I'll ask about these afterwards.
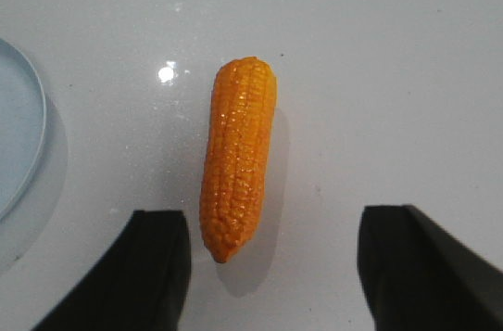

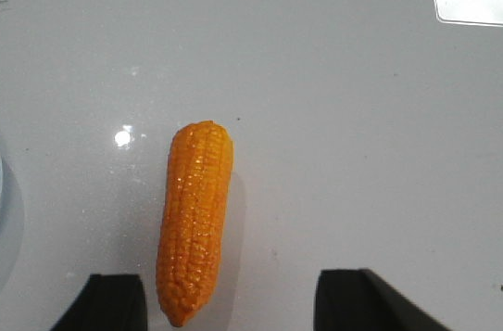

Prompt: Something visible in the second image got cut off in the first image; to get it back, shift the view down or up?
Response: Up.

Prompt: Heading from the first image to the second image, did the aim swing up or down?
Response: Up.

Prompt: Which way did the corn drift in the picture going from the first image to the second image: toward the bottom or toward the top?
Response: Toward the bottom.

